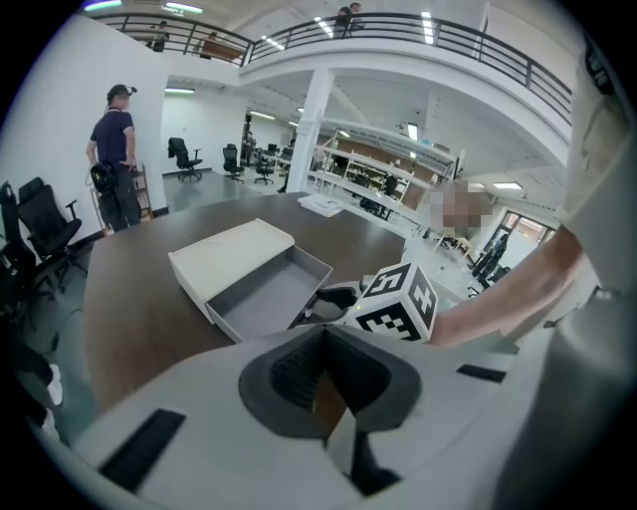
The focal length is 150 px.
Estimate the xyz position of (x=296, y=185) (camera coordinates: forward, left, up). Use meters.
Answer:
(2.439, 0.431, 1.151)

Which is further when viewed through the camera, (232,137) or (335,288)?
(232,137)

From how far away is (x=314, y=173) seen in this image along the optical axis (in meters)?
2.404

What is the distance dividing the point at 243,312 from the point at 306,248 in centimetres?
29.1

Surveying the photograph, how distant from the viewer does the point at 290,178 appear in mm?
2415

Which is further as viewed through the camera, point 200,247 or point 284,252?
point 284,252

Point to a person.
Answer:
(116,148)

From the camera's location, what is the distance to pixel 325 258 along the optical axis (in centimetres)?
48.2

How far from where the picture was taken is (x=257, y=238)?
341 mm

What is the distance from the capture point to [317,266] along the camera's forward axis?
1.196 feet

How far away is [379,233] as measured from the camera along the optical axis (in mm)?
808

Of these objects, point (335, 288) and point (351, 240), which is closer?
point (335, 288)

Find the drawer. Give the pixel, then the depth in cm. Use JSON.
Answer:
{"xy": [268, 294], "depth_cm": 30.6}

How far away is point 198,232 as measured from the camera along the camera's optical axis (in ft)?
1.337

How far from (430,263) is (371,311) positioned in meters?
3.897

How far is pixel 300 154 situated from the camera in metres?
2.153

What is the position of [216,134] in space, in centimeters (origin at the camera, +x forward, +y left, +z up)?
(305.8, 293.9, 331.0)

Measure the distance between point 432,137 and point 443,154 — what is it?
268.6 centimetres

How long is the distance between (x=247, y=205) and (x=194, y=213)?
0.238 m
